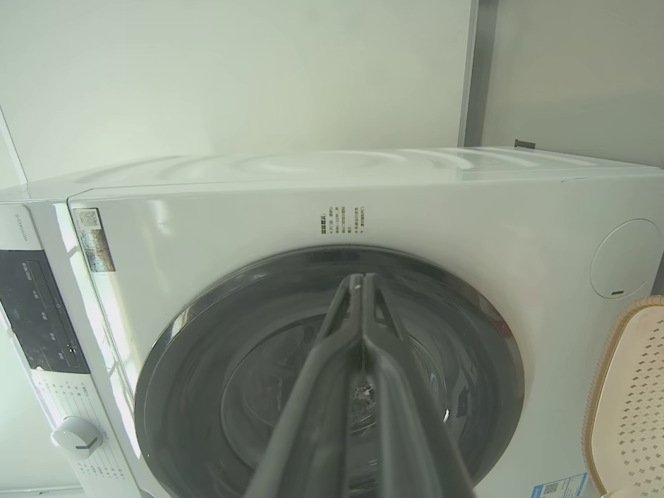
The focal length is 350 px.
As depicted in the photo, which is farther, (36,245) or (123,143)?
(123,143)

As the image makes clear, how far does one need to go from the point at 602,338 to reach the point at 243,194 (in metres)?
0.529

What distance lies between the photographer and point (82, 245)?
1.321 ft

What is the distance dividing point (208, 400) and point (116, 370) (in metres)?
0.122

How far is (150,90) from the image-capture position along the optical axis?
38.84 inches

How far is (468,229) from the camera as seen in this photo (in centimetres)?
39.8

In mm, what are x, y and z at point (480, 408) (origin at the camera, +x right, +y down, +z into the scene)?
(210, 226, 453)

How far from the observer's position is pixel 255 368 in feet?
1.551

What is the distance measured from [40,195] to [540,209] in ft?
1.896

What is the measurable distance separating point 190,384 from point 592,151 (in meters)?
0.745

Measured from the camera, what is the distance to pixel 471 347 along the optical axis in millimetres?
418

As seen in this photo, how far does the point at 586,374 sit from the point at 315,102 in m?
0.912

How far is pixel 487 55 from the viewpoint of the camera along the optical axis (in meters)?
0.981

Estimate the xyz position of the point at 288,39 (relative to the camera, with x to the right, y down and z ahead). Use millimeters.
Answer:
(-108, -540, 951)

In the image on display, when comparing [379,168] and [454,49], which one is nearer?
[379,168]

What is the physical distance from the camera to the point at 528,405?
0.479m

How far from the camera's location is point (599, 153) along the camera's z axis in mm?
562

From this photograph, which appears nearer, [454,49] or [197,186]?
[197,186]

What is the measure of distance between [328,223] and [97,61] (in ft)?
3.028

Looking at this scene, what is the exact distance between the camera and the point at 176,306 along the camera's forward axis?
0.414 meters

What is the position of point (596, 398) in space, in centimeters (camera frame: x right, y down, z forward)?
(35.0, 19.9, 40.1)
